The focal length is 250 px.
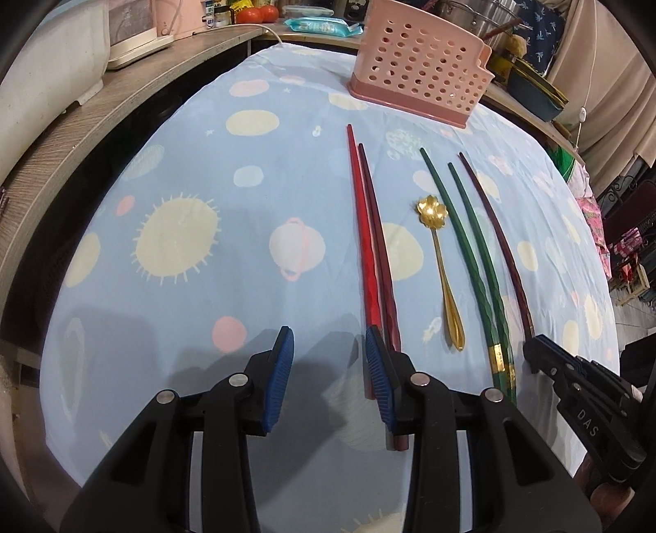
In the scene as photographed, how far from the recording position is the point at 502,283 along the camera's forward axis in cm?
17.0

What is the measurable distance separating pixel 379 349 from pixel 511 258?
0.559ft

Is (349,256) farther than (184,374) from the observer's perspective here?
Yes

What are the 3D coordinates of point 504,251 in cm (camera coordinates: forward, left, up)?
(18.6, -15.8, 1.3)

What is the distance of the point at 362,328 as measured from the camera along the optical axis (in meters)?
0.14

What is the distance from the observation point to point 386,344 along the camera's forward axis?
135mm

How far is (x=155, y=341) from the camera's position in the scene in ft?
0.37

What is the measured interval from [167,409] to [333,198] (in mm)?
162

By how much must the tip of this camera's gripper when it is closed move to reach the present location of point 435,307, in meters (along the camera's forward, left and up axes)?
(0.021, -0.069, 0.008)

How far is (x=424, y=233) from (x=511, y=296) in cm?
9.3

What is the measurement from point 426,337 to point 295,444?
9.7 centimetres

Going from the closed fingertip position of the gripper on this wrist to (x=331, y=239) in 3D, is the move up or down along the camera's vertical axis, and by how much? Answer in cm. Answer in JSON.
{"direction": "up", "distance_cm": 5.2}

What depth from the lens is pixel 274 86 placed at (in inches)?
9.74

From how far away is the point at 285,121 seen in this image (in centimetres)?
21.5

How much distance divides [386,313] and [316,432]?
7.8 centimetres

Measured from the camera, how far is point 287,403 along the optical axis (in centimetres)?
11.3

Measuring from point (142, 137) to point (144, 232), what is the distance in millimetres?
161

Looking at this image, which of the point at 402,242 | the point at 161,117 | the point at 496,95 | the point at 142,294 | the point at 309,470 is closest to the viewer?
the point at 309,470

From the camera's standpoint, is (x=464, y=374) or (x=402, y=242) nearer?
(x=464, y=374)

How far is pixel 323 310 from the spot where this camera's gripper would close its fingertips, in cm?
1.3

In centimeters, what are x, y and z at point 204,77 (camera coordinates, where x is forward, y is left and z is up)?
(27.4, 19.3, 29.4)

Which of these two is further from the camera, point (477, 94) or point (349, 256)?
point (477, 94)

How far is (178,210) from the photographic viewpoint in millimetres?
153

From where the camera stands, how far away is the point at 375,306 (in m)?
0.14

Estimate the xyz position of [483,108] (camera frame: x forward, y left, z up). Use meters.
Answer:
(0.387, -0.331, 0.338)

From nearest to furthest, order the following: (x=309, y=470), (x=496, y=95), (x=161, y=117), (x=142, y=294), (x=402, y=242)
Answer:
(x=309, y=470), (x=142, y=294), (x=402, y=242), (x=161, y=117), (x=496, y=95)

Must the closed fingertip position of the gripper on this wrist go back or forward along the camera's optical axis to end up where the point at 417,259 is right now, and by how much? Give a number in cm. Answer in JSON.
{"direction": "forward", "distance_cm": 3.6}
